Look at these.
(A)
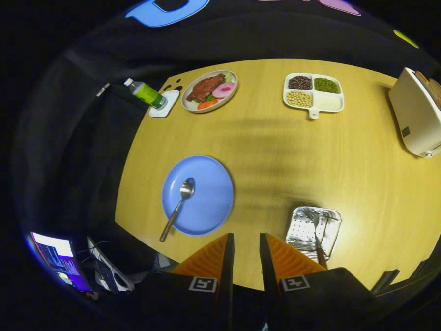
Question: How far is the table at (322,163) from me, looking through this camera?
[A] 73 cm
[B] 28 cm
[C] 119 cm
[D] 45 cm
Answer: B

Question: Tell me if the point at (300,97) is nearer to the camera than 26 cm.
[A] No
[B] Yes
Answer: A

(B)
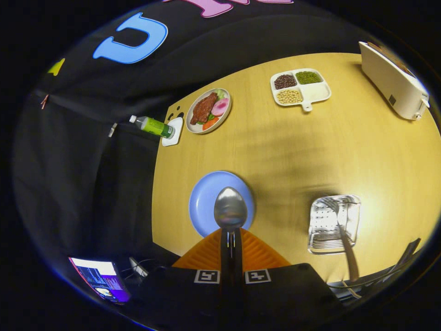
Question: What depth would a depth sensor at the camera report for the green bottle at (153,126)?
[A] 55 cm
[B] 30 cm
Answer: A

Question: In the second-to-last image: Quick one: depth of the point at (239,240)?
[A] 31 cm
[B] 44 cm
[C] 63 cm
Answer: A

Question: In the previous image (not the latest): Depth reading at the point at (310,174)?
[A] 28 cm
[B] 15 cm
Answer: A

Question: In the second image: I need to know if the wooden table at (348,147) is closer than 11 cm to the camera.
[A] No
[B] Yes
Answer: A

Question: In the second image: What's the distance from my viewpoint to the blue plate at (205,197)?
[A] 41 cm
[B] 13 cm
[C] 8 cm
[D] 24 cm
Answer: A

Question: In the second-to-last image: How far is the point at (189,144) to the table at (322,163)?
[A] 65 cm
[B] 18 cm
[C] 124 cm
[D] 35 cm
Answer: D

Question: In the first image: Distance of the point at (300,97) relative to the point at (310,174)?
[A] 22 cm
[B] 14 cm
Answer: A

